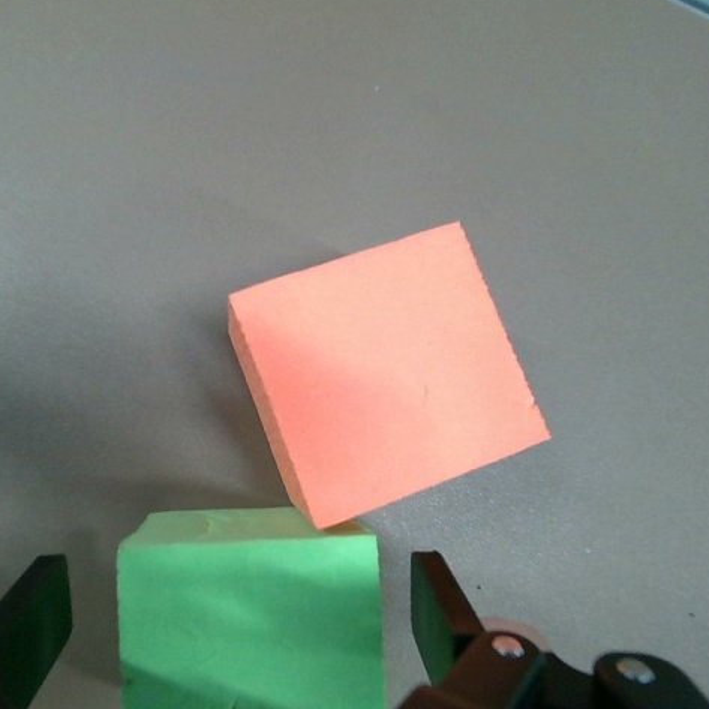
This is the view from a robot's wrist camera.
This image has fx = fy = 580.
Query: Is the gripper more to the left than the orange block at (388, 373) is?
Result: yes
Query: wrist view, how much up or down to line the jaws with the orange block at (388, 373)? (in mm) Use signs: + is down.
Result: -57
Query: Compute the lateral displacement of the green block at (245, 597) from the center of the fingertips. (in mm) Use signs: + is right.
Result: +3
